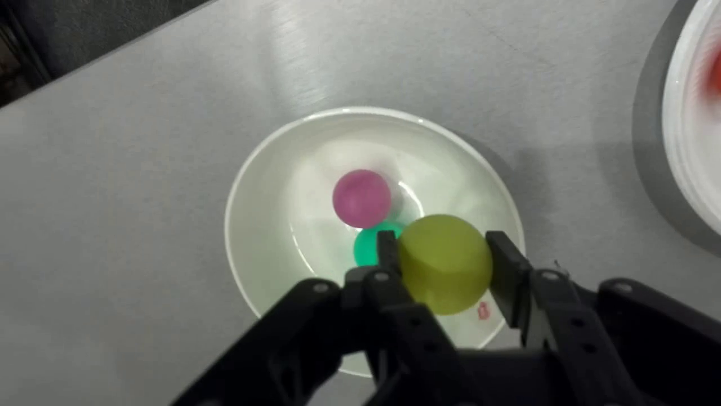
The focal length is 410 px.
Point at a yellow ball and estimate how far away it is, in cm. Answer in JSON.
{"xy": [445, 264], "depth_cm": 16.1}
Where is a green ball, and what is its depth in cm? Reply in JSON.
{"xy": [368, 248], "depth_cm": 28.1}
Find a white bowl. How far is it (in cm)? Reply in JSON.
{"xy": [265, 225], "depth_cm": 29.2}
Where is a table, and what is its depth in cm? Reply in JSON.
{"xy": [112, 186], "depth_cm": 36.0}
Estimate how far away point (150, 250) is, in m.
0.38
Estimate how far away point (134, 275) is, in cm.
39.3
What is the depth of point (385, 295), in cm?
11.6
